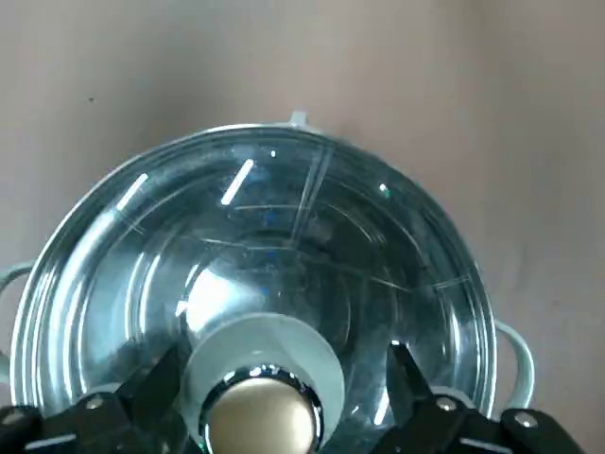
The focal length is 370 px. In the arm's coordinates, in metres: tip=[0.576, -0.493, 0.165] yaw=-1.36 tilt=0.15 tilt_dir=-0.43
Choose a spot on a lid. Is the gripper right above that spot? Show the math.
Lid: at (230, 222)
Where the gripper would land: (284, 351)
Error right in the image ≈ -0.030 m
Error up in the image ≈ 0.056 m
Image right, in the arm's axes = (cos(yaw), sin(yaw)) = (cos(-1.36), sin(-1.36)) = (0.209, -0.978)
Image up, in the arm's axes = (-sin(yaw), cos(yaw)) = (0.978, 0.209)
Move = error right * image right + error up * image up = -0.030 * (0.209, -0.978) + 0.056 * (0.978, 0.209) = (0.048, 0.041) m
Target = tip + move = (0.576, -0.493) + (0.048, 0.041) = (0.624, -0.452) m
Length of the move = sqrt(0.048^2 + 0.041^2) = 0.063 m
Lined up (within 0.02 m)? 0.063 >= 0.02, so no
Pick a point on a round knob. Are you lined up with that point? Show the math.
Round knob: at (261, 415)
Where the gripper would land: (284, 351)
Error right in the image ≈ -0.009 m
Error up in the image ≈ -0.011 m
Image right, in the arm's axes = (cos(yaw), sin(yaw)) = (cos(-1.36), sin(-1.36)) = (0.209, -0.978)
Image up, in the arm's axes = (-sin(yaw), cos(yaw)) = (0.978, 0.209)
Move = error right * image right + error up * image up = -0.009 * (0.209, -0.978) + (-0.011) * (0.978, 0.209) = (-0.013, 0.007) m
Target = tip + move = (0.576, -0.493) + (-0.013, 0.007) = (0.563, -0.486) m
Length of the move = sqrt((-0.013)^2 + 0.007^2) = 0.015 m
Lined up (within 0.02 m)? 0.015 < 0.02, so yes
